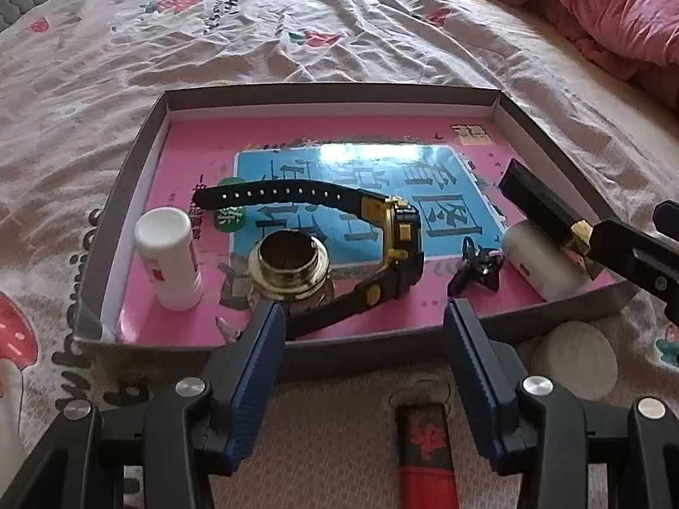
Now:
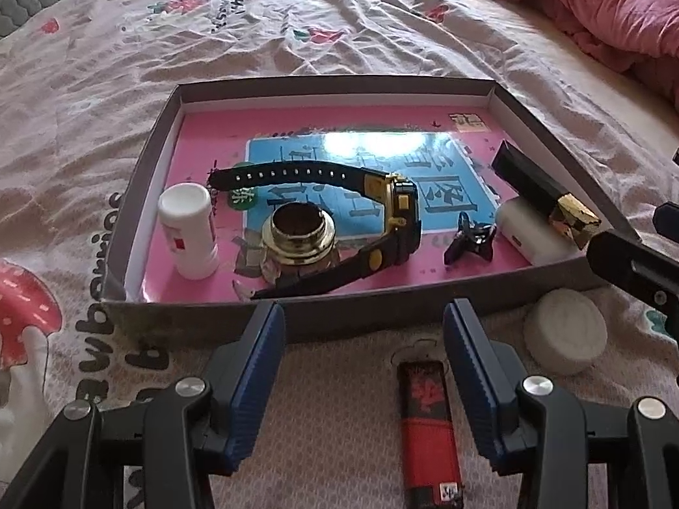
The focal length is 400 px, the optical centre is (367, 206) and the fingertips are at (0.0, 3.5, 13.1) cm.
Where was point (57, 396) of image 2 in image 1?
[33, 436]
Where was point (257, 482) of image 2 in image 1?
out of view
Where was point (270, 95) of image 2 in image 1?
[262, 103]
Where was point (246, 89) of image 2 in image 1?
[237, 96]
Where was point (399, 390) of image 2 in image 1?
[397, 434]
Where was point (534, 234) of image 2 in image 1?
[544, 262]
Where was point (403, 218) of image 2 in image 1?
[404, 250]
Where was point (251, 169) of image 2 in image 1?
[239, 187]
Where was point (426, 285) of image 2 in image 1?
[428, 327]
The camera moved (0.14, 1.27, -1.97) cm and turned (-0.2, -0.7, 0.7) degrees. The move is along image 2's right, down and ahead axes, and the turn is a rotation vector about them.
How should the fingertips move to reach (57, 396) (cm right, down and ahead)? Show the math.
In image 1: (33, 436)
Lens distortion: too large to triangulate
Depth by eye: about 12.5 cm
Right of the camera: about -14.1 cm
Down from the camera: about 8.6 cm
Offset = (right, down, depth) - fingertips = (-14.1, 8.6, 12.5) - (0.0, 3.5, 13.1) = (-14.1, 5.1, -0.6) cm
Is that point where the fingertips would close? no
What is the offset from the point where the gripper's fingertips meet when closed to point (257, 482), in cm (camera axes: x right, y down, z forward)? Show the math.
In image 1: out of view, so can't triangulate
Depth by eye: about 13.0 cm
Right of the camera: about -4.5 cm
Down from the camera: about 11.2 cm
Offset = (right, down, depth) - fingertips = (-4.5, 11.2, 13.0) - (0.0, 3.5, 13.1) = (-4.5, 7.7, -0.1) cm
Is that point where the fingertips would close? no
